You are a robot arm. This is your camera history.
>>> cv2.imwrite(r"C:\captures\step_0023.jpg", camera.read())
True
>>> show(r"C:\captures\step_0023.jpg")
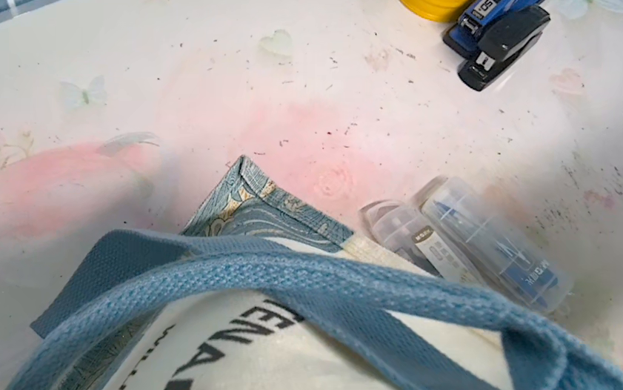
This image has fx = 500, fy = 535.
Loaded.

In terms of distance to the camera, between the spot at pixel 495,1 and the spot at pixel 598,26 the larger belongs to the spot at pixel 598,26.
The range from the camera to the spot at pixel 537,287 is 440 mm.
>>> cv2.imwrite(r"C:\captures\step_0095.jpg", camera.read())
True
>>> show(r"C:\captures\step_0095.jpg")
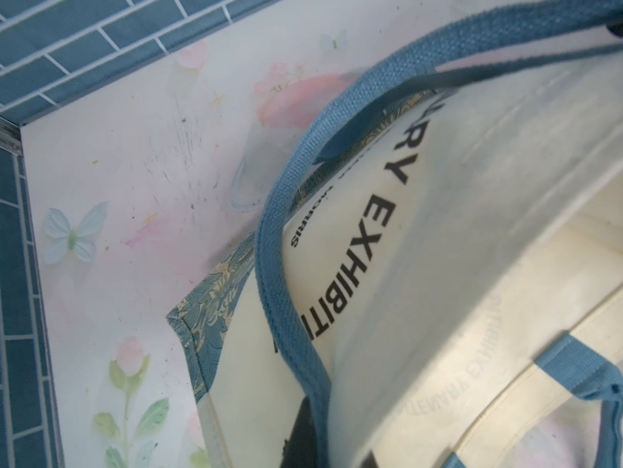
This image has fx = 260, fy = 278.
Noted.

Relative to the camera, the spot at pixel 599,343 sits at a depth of 202 mm.
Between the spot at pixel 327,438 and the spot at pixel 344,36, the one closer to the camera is the spot at pixel 327,438.
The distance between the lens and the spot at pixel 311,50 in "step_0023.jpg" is 528 mm.
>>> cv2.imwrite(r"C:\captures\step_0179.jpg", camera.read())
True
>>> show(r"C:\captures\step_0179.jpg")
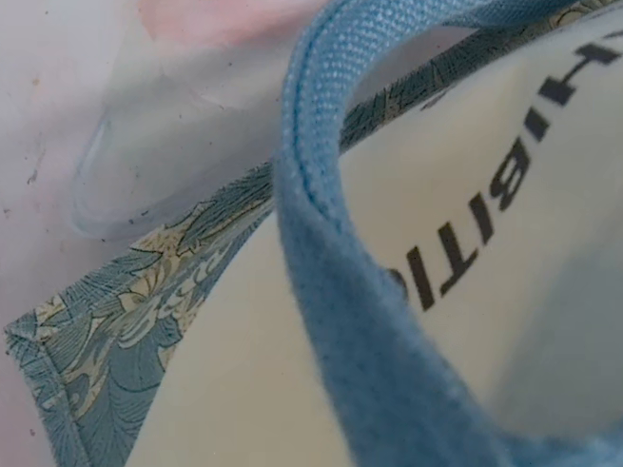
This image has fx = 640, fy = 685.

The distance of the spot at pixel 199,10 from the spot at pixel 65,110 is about 99 mm.
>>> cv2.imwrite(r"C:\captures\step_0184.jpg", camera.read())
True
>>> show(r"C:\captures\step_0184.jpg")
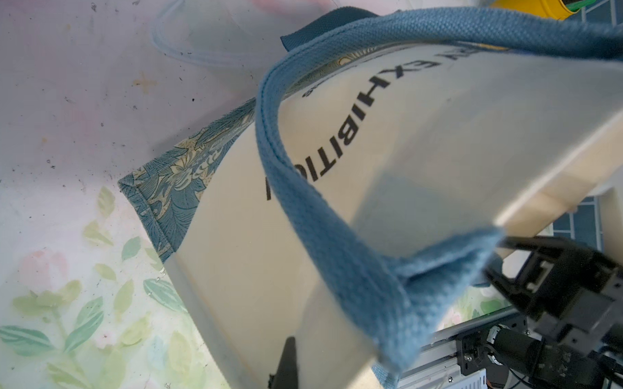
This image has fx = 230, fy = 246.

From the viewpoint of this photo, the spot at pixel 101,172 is 240 mm away.
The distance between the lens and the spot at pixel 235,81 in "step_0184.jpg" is 304 mm.
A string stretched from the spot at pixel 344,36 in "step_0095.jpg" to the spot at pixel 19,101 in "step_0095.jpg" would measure 538 mm.
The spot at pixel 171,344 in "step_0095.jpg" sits 342 mm from the camera.
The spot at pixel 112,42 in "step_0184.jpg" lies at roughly 253 mm from the camera.
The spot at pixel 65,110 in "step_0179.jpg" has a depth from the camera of 406 mm.
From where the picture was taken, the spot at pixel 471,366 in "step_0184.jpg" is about 431 mm away.
